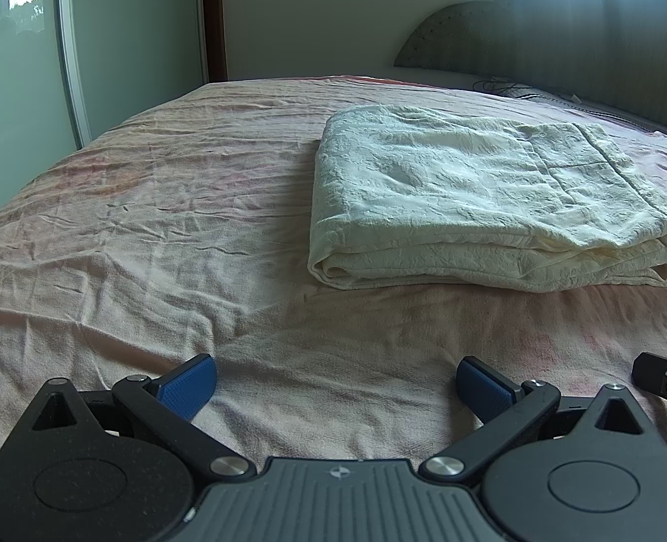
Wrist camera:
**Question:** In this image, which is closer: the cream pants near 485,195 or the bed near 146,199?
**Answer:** cream pants

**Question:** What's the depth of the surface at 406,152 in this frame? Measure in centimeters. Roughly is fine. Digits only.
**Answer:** 23

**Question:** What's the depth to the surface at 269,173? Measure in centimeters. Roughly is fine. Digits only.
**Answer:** 28

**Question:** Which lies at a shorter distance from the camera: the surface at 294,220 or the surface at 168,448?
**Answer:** surface at 168,448

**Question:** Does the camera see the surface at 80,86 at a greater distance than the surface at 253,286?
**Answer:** Yes

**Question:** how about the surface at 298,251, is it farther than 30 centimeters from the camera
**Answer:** No

